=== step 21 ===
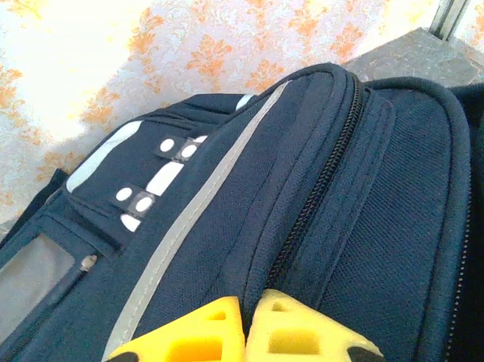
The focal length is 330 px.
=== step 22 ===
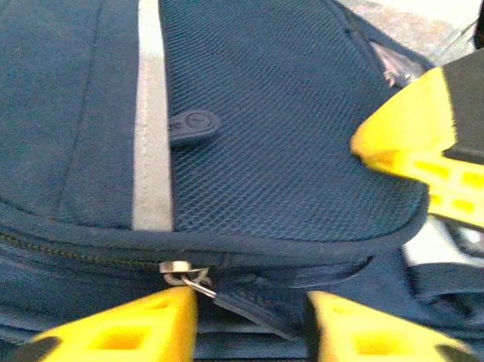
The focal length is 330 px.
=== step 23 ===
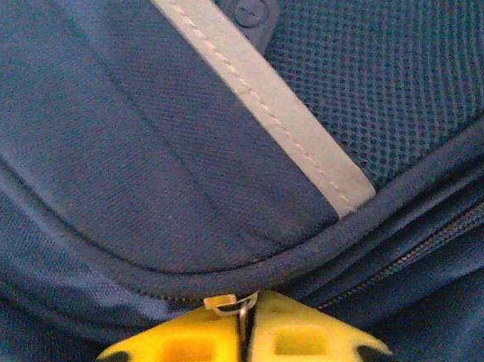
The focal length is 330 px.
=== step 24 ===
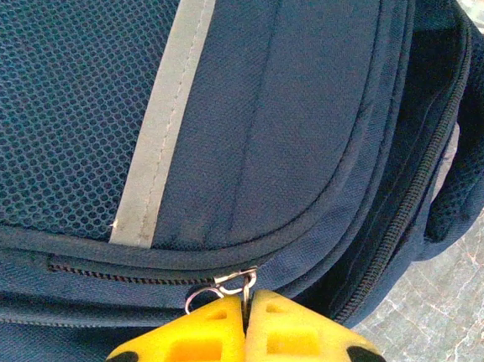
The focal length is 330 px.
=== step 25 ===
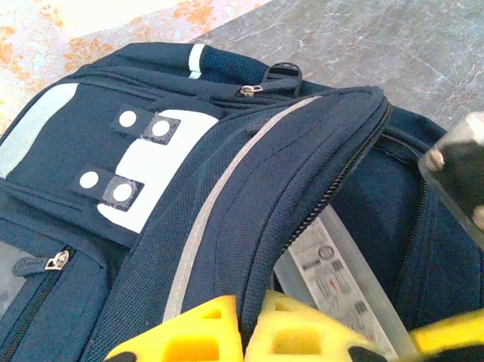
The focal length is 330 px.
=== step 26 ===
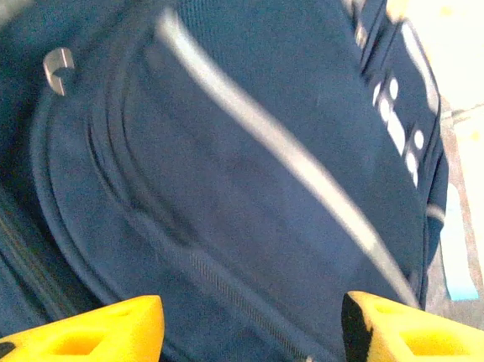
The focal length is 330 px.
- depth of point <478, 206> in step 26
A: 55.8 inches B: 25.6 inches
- B
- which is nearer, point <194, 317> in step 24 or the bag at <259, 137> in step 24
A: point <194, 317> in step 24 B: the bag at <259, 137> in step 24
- A
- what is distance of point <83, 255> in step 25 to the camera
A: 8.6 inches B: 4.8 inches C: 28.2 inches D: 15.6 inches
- A
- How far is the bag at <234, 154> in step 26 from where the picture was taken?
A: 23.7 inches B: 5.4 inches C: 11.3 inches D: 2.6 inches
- B
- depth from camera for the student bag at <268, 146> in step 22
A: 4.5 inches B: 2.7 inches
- A
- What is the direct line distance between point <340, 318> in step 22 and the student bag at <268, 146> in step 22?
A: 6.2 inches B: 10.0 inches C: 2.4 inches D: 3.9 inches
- C
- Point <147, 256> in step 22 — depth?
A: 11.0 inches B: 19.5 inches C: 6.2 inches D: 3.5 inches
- D
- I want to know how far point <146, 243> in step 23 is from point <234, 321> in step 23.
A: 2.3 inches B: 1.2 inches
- B
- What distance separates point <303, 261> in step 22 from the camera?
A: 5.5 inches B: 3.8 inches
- B
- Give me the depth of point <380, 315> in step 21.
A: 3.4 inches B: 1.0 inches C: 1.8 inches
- A
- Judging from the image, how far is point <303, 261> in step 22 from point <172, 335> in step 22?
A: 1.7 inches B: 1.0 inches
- A
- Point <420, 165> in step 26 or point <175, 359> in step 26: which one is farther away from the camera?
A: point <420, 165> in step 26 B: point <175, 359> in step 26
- A
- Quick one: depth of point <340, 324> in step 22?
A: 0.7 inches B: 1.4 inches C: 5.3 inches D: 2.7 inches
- D
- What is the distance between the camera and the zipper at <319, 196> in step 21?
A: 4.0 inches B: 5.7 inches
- A
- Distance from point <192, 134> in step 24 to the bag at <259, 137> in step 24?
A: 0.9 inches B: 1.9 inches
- A
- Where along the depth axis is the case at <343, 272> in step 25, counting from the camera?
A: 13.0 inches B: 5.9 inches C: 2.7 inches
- B
